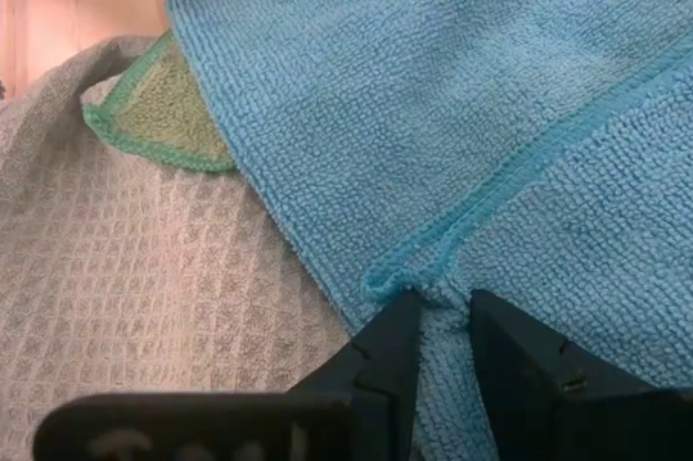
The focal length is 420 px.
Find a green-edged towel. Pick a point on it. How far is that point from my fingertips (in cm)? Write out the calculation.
Where the fingertips would meet: pixel (444, 302), depth ≈ 10.9 cm
Green-edged towel: pixel (153, 108), depth ≈ 13.7 cm
Forward = object depth - fingertip depth = 13.7 - 10.9 = 2.8 cm
Right of the fingertips ≈ -9.4 cm
Down from the fingertips ≈ -6.0 cm
Distance = sqrt(forward^2 + right^2 + down^2) = sqrt(2.8^2 + (-9.4)^2 + (-6.0)^2) = 11.5 cm
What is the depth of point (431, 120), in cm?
12.6
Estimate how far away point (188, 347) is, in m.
0.112
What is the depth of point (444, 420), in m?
0.095
